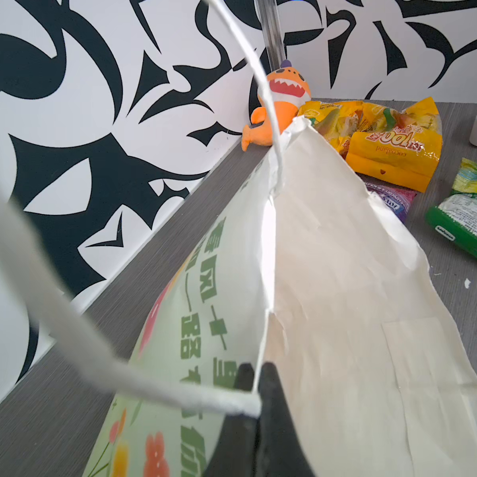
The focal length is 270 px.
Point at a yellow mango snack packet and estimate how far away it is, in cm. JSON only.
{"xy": [394, 146], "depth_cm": 40.3}
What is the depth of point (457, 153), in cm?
44.7
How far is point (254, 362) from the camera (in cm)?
9.0
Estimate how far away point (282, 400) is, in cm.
7.6
